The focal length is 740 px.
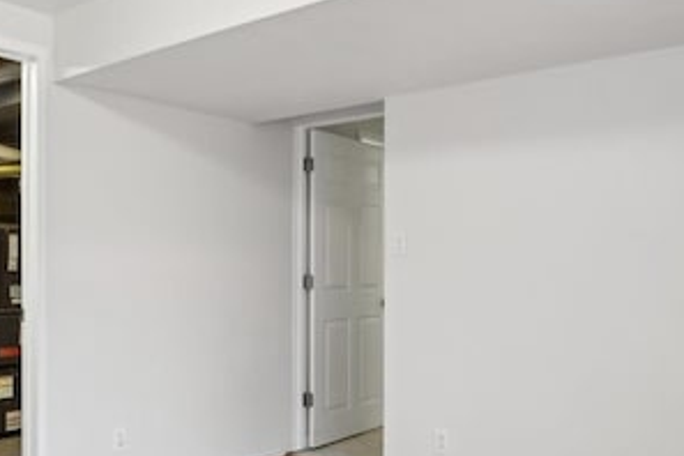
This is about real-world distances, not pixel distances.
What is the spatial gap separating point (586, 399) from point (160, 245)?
2162mm

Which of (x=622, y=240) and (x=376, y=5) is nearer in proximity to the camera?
(x=376, y=5)

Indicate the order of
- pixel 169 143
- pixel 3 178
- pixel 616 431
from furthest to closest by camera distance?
1. pixel 3 178
2. pixel 169 143
3. pixel 616 431

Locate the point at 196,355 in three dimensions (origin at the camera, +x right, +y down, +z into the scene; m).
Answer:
(-0.81, 0.71, 4.01)

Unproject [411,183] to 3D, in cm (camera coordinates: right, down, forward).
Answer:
(33, -22, 374)

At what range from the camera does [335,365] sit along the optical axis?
4.90 meters

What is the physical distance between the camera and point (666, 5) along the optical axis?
254cm

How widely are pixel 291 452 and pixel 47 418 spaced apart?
1.80 metres

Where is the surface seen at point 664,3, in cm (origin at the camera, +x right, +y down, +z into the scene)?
(103, -72, 252)

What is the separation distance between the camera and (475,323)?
11.5ft

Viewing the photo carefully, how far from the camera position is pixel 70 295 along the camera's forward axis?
3353 millimetres

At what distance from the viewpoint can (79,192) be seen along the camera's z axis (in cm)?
341

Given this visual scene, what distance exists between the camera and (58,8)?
327 centimetres

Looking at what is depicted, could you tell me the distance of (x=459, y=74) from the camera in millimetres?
3416

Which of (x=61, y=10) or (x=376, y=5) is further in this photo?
(x=61, y=10)

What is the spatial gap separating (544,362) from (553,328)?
0.16 m

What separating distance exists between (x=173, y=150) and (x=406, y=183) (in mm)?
1243

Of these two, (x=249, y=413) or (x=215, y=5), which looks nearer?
(x=215, y=5)

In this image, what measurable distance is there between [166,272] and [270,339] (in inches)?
37.0

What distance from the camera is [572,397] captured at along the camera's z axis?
3.23 m

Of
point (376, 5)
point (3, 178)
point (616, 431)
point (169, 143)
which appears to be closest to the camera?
point (376, 5)

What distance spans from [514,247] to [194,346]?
177 cm

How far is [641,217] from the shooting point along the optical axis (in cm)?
310
